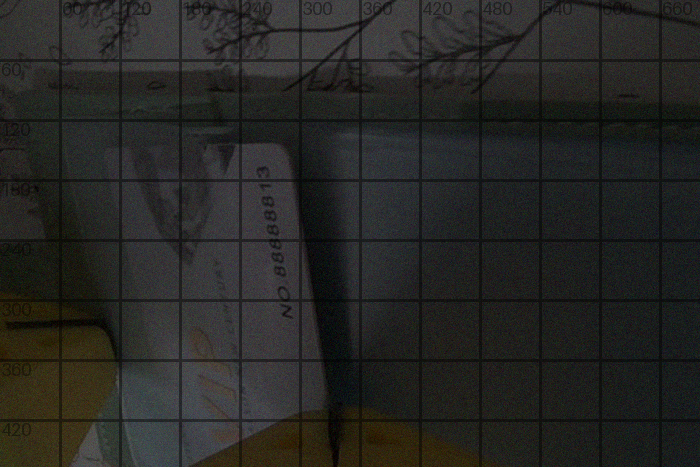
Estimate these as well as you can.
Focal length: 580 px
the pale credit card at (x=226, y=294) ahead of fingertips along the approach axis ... 0.018 meters
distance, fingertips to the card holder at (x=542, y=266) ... 0.044 meters
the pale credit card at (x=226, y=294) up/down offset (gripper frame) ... up 0.016 meters
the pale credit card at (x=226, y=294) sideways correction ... left 0.019 meters
